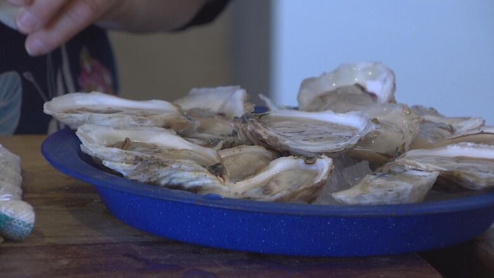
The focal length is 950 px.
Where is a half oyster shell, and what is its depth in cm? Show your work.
Location: (114, 111)
Opposite edges: (45, 106), (193, 122)
Size in pixels = √((193 − 45)² + (122 − 106)²) = 149 px
True size ≈ 9.0 cm
Distance from the camera = focal length × true size ÷ size in pixels = 950 × 9.0 ÷ 149 = 57.4 cm
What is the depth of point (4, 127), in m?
0.795
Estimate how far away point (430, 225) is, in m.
0.469
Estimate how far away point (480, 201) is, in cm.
46.0
